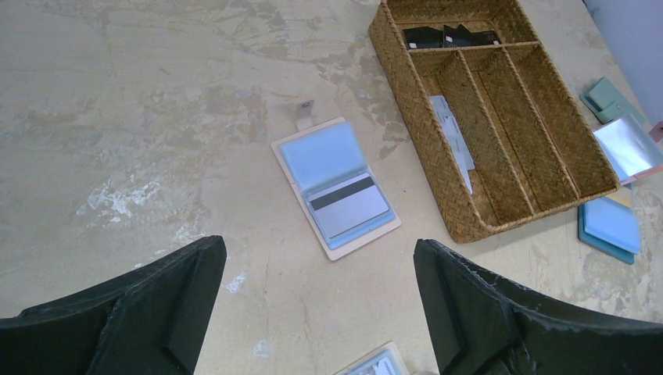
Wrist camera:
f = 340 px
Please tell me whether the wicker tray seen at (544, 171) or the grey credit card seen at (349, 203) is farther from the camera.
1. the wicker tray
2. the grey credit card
1
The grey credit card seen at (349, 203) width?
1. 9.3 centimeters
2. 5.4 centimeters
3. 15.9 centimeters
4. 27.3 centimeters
2
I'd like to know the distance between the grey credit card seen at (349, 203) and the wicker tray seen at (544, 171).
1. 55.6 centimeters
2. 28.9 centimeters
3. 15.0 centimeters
2
